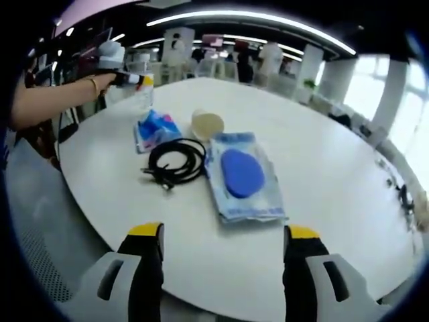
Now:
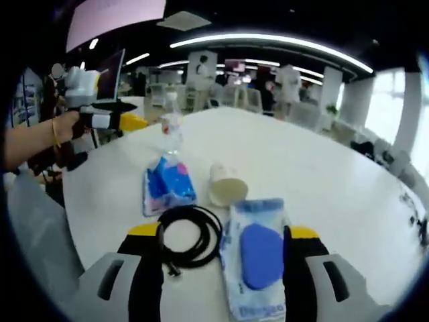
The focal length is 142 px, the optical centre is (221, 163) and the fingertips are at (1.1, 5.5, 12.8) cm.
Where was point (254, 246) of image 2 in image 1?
[233, 164]
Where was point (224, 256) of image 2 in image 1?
[208, 170]
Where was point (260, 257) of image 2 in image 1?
[239, 171]
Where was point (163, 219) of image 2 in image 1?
[155, 150]
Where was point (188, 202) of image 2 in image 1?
[175, 136]
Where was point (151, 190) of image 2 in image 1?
[143, 134]
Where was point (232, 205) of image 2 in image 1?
[212, 138]
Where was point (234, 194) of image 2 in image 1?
[213, 129]
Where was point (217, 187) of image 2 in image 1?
[198, 123]
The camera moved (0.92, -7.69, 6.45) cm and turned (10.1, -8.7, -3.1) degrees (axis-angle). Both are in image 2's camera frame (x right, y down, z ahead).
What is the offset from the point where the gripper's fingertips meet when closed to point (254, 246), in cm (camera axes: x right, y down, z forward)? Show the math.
Same point in image 1: (233, 164)
Lens distortion: too large to triangulate
Depth by eye ≈ 18.2 cm
Right of the camera ≈ 4.9 cm
Down from the camera ≈ 12.4 cm
Offset = (right, down, depth) - fingertips = (4.9, 12.4, 18.2) - (1.1, 5.5, 12.8) = (3.8, 6.9, 5.4) cm
Is that point where the fingertips would close? no
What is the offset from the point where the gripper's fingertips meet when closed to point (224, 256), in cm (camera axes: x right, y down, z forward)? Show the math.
Same point in image 1: (208, 170)
Lens distortion: too large to triangulate
Depth by eye ≈ 16.6 cm
Right of the camera ≈ 0.4 cm
Down from the camera ≈ 12.9 cm
Offset = (right, down, depth) - fingertips = (0.4, 12.9, 16.6) - (1.1, 5.5, 12.8) = (-0.7, 7.4, 3.8) cm
Is that point where the fingertips would close? no
